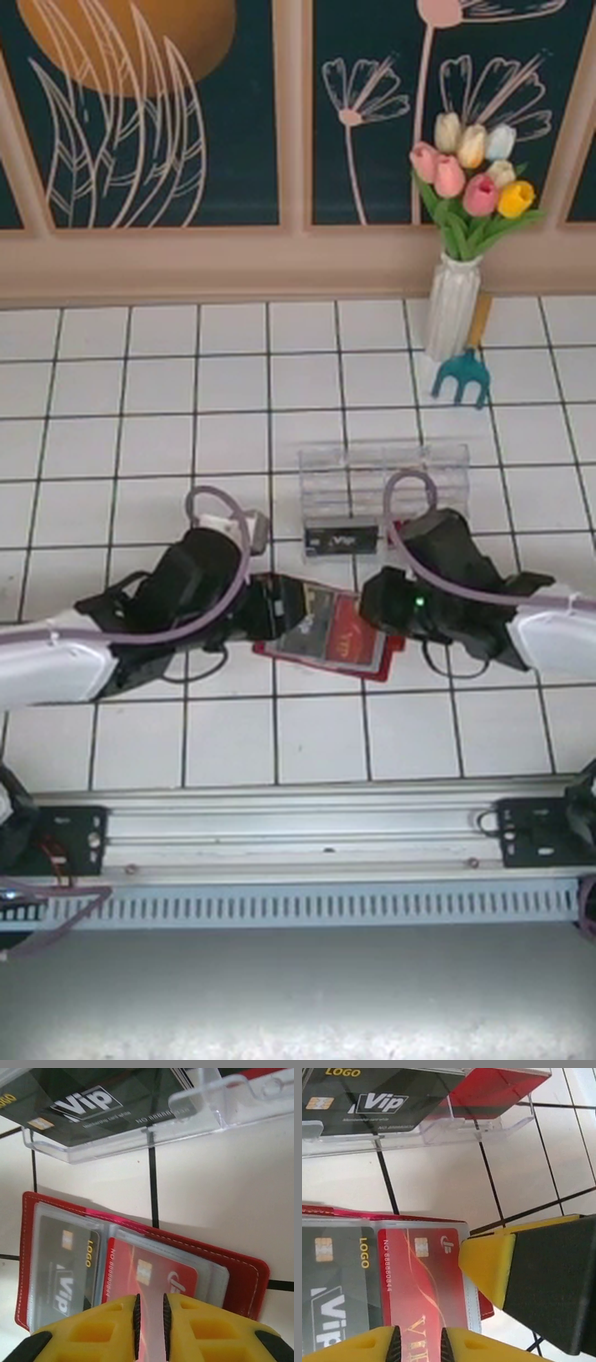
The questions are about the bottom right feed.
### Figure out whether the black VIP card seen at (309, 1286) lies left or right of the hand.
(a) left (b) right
a

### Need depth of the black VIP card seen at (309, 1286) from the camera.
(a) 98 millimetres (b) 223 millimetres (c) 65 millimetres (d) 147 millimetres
d

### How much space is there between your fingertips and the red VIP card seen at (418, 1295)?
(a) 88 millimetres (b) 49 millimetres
a

